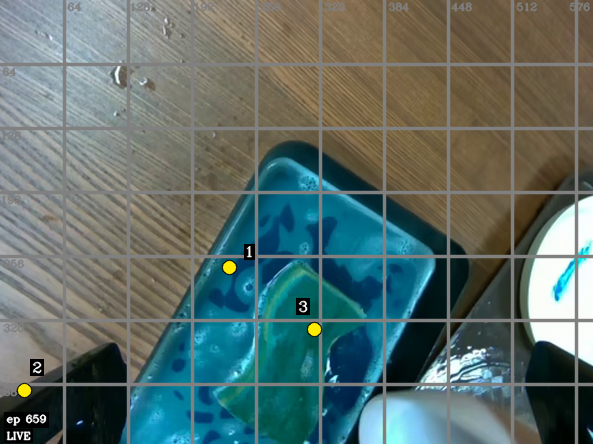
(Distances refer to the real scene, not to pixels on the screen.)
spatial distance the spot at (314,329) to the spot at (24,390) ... 22.9 cm
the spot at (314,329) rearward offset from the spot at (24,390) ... 21.6 cm
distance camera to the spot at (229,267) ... 29.6 cm
